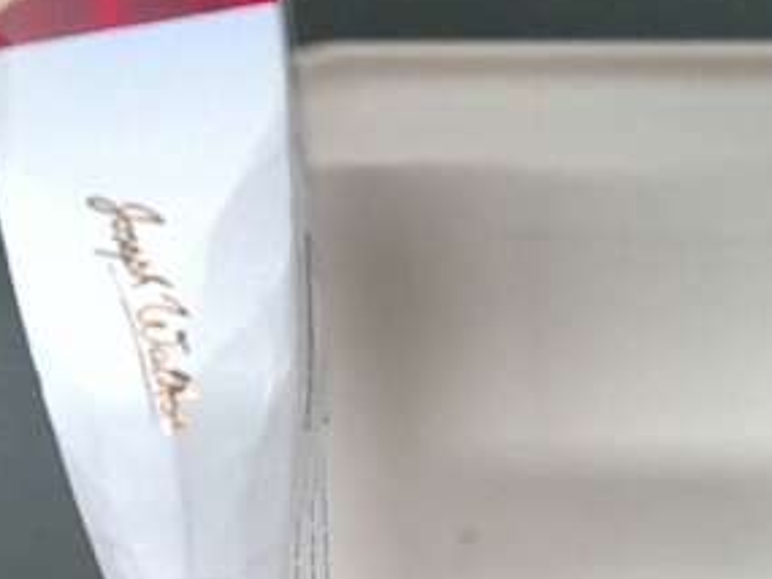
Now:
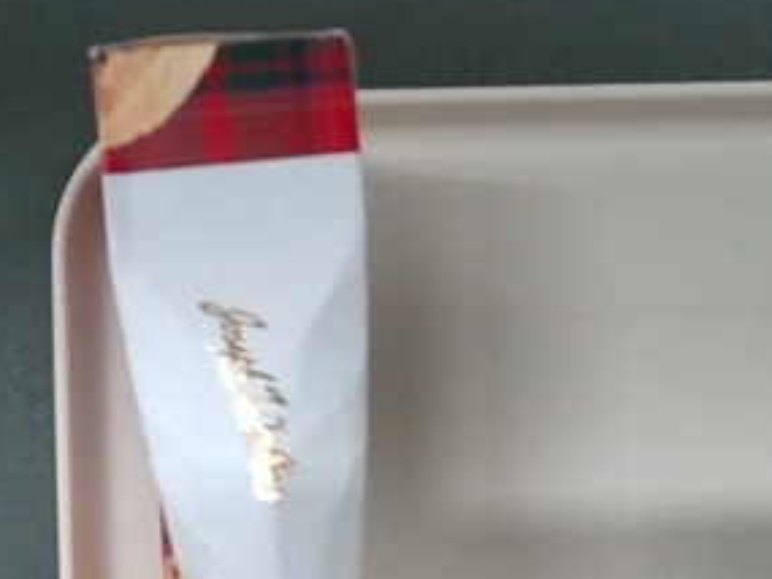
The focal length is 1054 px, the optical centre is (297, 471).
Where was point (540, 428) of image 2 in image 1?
[617, 339]
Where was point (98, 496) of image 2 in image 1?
hidden
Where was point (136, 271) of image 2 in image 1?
moved
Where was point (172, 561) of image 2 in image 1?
moved
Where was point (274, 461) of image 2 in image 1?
moved
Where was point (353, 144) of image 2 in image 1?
moved
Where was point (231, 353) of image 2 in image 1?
moved
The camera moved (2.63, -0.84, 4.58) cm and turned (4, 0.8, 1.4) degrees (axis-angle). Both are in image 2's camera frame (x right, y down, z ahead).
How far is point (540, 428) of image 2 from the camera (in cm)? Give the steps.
Match in image 1: (617, 339)
Lens distortion: small
With the camera's turn undone = (617, 339) rotated by (-4, -0.8, -1.4) degrees = (597, 406)
Shift in x = 597 - 540 = 57 px
Pixels from centre = 597 - 297 = 300 px
Depth = (focal length · move right - pixels from centre · move ahead) / shift = (1054 · 2.63 - 300 · 4.58) / 57 = (2772.02 - 1374) / 57 = 1398.02 / 57 = 24.5 cm
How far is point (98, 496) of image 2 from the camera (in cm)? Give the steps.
Match in image 1: hidden, so can't triangulate
Depth ≈ 25.1 cm
